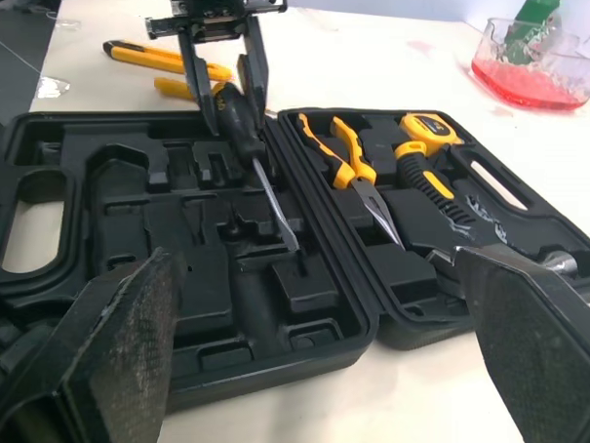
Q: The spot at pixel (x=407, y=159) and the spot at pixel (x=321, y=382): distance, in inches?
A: 7.7 in
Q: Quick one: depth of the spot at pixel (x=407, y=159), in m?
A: 0.313 m
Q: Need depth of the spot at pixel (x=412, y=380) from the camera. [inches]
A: 7.7 in
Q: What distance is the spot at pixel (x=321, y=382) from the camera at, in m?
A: 0.190 m
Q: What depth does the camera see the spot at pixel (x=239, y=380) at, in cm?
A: 16.2 cm
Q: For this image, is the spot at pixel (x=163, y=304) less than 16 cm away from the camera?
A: yes
